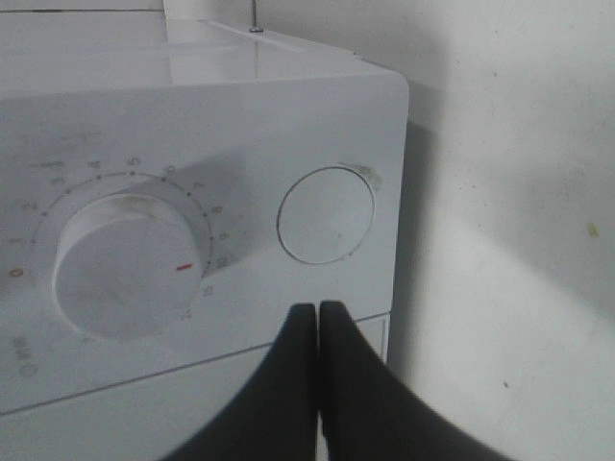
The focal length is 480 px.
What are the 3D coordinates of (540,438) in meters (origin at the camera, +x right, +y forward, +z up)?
(0.065, 0.135, -0.063)

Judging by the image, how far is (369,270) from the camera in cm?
17.4

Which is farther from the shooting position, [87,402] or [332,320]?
[87,402]

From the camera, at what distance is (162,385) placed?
163mm

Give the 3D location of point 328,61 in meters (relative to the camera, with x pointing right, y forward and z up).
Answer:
(0.007, 0.169, 0.053)

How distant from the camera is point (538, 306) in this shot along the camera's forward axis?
0.131m

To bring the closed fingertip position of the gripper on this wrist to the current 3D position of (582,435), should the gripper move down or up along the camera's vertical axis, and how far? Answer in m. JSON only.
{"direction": "down", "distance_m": 0.025}

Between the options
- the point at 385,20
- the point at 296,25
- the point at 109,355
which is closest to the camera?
the point at 109,355

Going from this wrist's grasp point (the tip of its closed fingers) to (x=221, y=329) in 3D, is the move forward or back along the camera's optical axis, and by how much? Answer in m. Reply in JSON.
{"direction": "forward", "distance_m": 0.041}

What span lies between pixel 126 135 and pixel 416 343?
0.430ft

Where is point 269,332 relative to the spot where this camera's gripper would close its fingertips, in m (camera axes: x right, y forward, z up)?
(-0.013, 0.049, -0.011)

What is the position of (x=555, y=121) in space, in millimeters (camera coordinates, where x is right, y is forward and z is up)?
(62, 120, 23)

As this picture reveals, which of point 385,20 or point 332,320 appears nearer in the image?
point 332,320

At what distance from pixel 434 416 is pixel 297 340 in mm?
31

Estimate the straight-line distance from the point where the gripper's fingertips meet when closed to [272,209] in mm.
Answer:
45

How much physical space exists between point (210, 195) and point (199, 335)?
0.164 ft

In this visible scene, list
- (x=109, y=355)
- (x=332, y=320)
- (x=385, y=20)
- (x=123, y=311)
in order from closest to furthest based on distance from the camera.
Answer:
(x=332, y=320) → (x=123, y=311) → (x=109, y=355) → (x=385, y=20)

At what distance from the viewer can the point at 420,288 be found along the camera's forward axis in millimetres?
184

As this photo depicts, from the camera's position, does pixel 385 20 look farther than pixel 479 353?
Yes

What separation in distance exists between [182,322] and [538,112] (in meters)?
0.121

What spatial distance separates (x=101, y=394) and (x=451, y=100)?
14.8 centimetres

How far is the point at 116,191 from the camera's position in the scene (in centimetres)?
13.1

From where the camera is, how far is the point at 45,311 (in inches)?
5.41

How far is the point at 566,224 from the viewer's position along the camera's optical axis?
0.120 m

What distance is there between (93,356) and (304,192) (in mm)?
82

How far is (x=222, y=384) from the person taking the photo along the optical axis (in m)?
0.171

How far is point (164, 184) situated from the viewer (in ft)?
0.442
